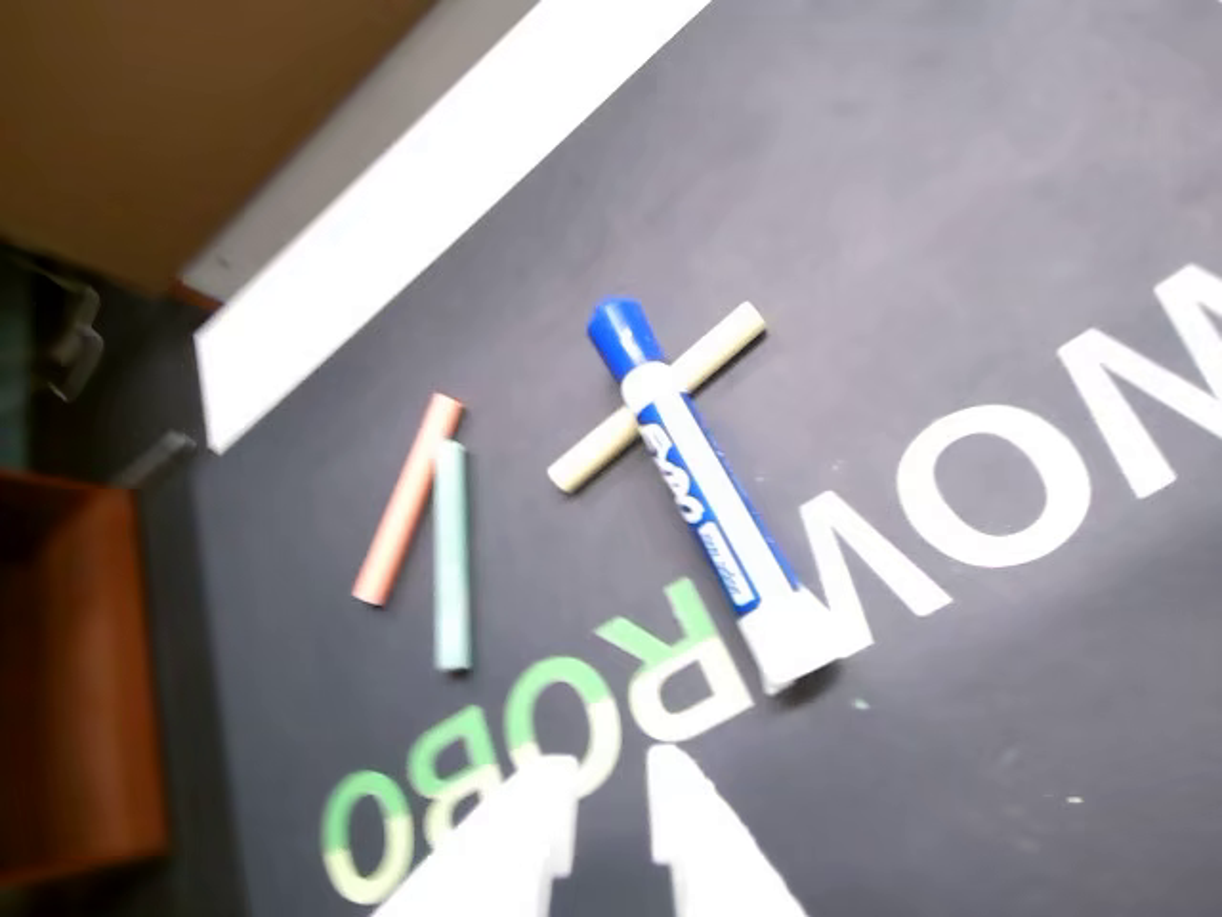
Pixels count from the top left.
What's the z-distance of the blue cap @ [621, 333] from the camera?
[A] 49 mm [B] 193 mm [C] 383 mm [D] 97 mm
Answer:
B
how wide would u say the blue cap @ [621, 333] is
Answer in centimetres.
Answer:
1.7 cm
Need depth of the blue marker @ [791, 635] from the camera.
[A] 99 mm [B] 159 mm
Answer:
B
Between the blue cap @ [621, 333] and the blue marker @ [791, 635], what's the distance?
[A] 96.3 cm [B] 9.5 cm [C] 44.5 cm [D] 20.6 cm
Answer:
B
